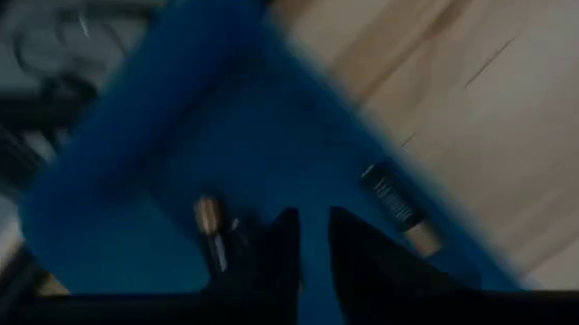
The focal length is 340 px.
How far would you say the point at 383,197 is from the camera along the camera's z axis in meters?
0.161

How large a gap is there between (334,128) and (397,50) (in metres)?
0.045

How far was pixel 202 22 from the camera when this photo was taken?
0.384 feet

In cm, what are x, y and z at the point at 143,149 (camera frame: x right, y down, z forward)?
(-7.4, -0.7, 16.7)

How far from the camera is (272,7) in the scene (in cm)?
15.8

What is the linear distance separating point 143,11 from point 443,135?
0.523 feet

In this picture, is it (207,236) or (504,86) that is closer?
(504,86)

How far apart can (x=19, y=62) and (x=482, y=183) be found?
25.3 centimetres

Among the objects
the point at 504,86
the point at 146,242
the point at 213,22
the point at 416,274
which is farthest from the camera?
the point at 146,242

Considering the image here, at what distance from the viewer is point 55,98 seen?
0.606 ft

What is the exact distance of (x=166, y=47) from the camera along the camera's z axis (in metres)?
0.114

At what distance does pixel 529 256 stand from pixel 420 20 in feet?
0.386

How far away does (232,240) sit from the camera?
0.175 m

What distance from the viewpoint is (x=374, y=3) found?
14.9cm

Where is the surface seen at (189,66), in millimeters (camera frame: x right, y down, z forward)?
(-42, -40, 138)

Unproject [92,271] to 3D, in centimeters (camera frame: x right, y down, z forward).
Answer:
(-8.1, 4.5, 13.5)

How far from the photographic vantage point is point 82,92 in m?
0.183

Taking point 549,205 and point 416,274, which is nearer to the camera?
point 416,274

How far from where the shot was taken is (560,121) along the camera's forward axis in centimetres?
14.3

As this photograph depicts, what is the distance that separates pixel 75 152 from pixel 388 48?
5.37 inches

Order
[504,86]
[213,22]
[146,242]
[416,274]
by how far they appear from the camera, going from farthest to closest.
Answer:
1. [146,242]
2. [504,86]
3. [213,22]
4. [416,274]

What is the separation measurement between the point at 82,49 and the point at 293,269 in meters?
0.179

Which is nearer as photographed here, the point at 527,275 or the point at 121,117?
the point at 121,117
